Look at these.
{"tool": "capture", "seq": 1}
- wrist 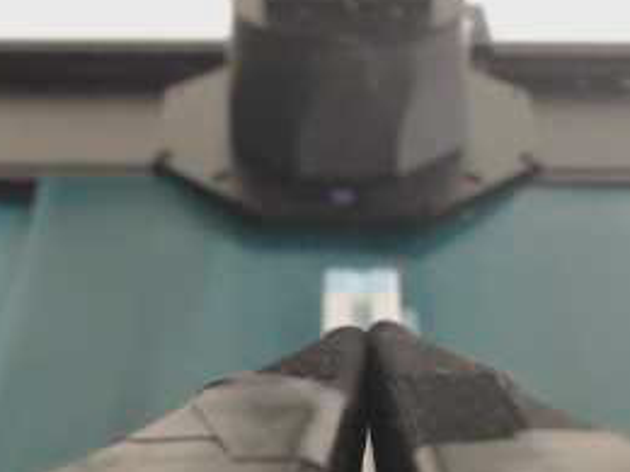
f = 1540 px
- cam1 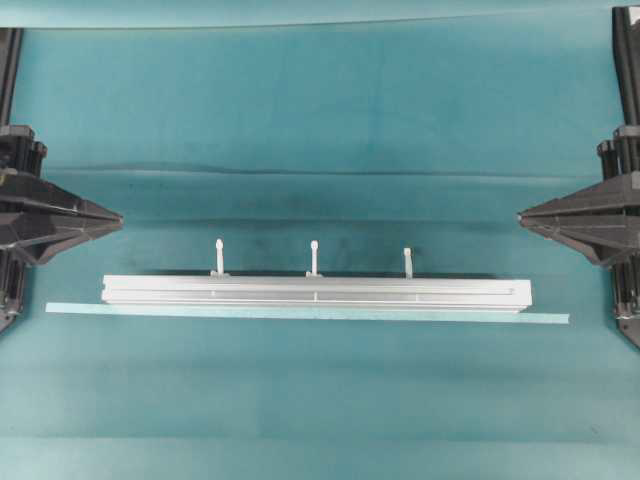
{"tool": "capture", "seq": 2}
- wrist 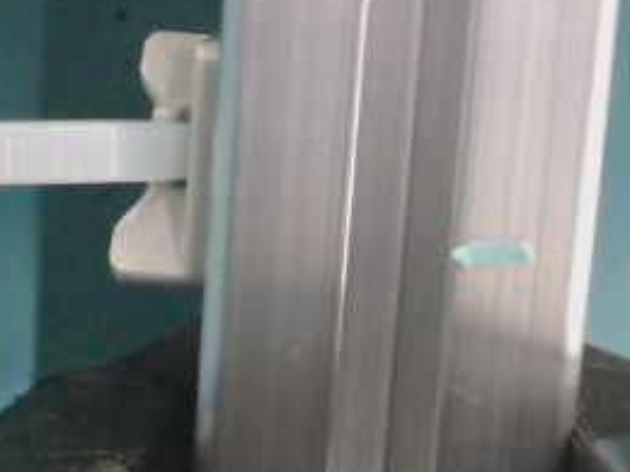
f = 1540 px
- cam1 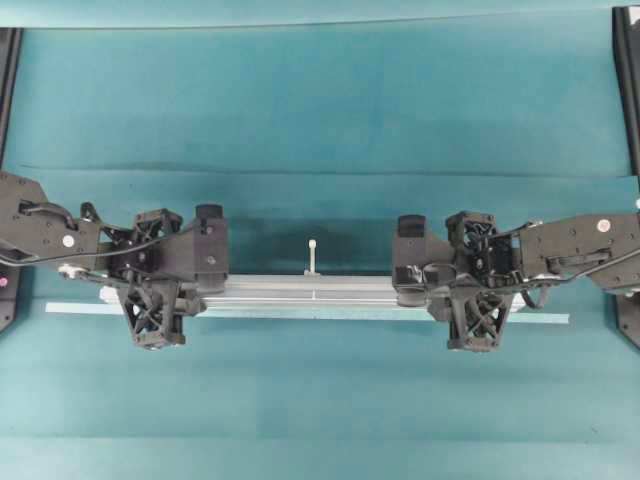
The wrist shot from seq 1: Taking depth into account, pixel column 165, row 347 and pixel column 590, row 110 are 31.0 centimeters apart.
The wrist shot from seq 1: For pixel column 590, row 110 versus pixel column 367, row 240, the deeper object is pixel column 590, row 110.
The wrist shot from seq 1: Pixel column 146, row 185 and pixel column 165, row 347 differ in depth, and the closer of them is pixel column 165, row 347.
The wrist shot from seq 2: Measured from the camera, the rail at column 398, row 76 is 11.1 centimeters away.
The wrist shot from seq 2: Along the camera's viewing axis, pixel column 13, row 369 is 15.9 centimeters out.
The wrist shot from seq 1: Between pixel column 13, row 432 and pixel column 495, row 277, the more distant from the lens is pixel column 495, row 277.
